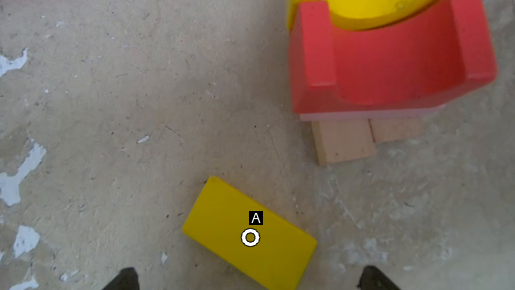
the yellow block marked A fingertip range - 0.024 meters
